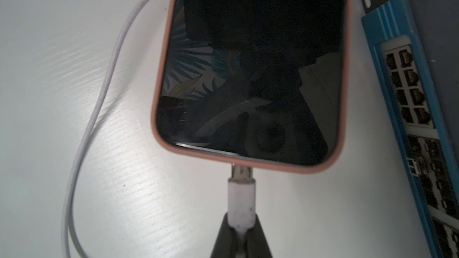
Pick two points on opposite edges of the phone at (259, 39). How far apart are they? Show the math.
True size ≈ 6.5 cm
Edges: (165, 34), (348, 44)
Size in the image = √((348 − 165)² + (44 − 34)²) = 183 px
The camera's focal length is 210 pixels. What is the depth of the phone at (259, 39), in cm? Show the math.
Distance = focal length × true size / size in the image = 210 × 6.5 / 183 = 7.5 cm
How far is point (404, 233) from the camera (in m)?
0.187
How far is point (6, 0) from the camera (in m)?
0.168
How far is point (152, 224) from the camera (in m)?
0.174
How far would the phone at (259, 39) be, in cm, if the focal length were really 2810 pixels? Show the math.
Distance = focal length × true size / size in the image = 2810 × 6.5 / 183 = 99.8 cm
